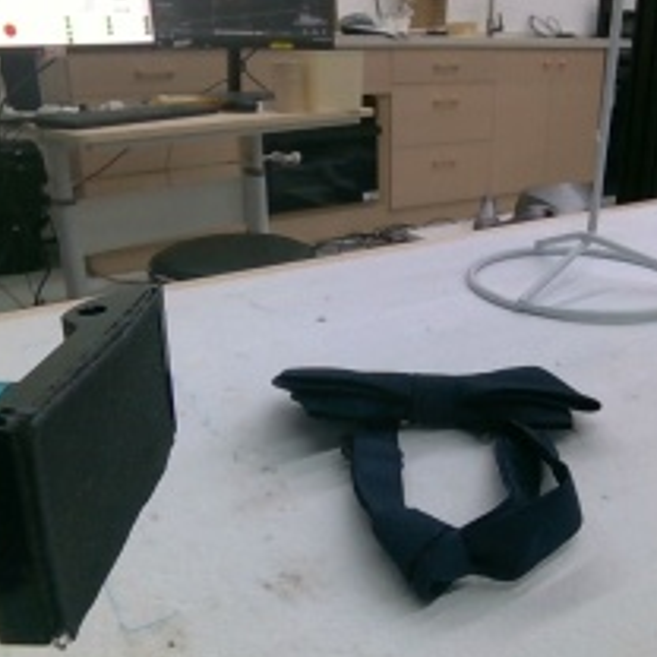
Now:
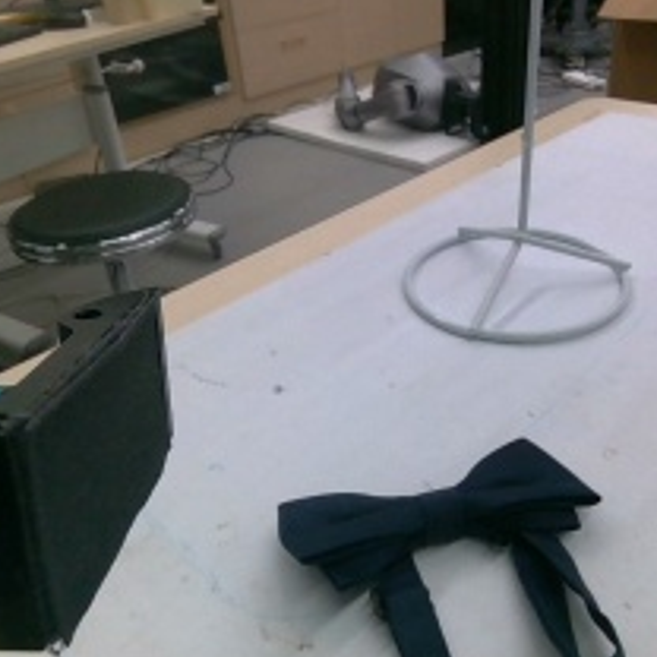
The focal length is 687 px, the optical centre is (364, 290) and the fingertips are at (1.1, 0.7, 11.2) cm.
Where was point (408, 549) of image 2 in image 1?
[393, 416]
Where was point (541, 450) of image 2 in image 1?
[551, 374]
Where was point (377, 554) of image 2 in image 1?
[356, 401]
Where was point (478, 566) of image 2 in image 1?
[461, 449]
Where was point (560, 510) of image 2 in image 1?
[553, 408]
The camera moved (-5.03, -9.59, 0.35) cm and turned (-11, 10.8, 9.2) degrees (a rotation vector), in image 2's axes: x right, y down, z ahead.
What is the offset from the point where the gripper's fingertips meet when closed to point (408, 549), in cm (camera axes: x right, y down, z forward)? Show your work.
Same point in image 1: (393, 416)
Lens distortion: small
With the camera's turn undone = (393, 416) rotated by (11, -10.8, -9.2) degrees = (273, 288)
Disparity in y = 288 − 549 = -261 px
Pixels from centre = 288 − 290 = -2 px
Depth = (focal length × move down − pixels from centre × move ahead) ÷ disparity = (687 × (-9.59) − (-2) × 0.35) ÷ (-261) = (-6588.33 − (-0.7)) ÷ (-261) = -6587.63 ÷ (-261) = 25.2 cm
Right of the camera = (x − centre x) × depth ÷ focal length = (408 − 364) × 25.2 ÷ 687 = 1.6 cm
Down from the camera = (y − centre y) × depth ÷ focal length = (549 − 290) × 25.2 ÷ 687 = 9.5 cm
Offset = (right, down, depth) − fingertips = (1.6, 9.5, 25.2) − (1.1, 0.7, 11.2) = (0.5, 8.8, 14.0) cm
Would the fingertips close on that exact spot? no
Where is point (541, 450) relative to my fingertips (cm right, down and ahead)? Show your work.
Same point in image 1: (551, 374)
Lens distortion: small
With the camera's turn undone = (551, 374) rotated by (11, -10.8, -9.2) degrees = (417, 221)
Disparity in y = 221 − 450 = -229 px
Pixels from centre = 221 − 290 = -69 px
Depth = (focal length × move down − pixels from centre × move ahead) ÷ disparity = (687 × (-9.59) − (-69) × 0.35) ÷ (-229) = (-6588.33 − (-24.15)) ÷ (-229) = -6564.18 ÷ (-229) = 28.7 cm
Right of the camera = (x − centre x) × depth ÷ focal length = (541 − 364) × 28.7 ÷ 687 = 7.4 cm
Down from the camera = (y − centre y) × depth ÷ focal length = (450 − 290) × 28.7 ÷ 687 = 6.7 cm
Offset = (right, down, depth) − fingertips = (7.4, 6.7, 28.7) − (1.1, 0.7, 11.2) = (6.3, 6.0, 17.5) cm
Would the fingertips close on that exact spot? no
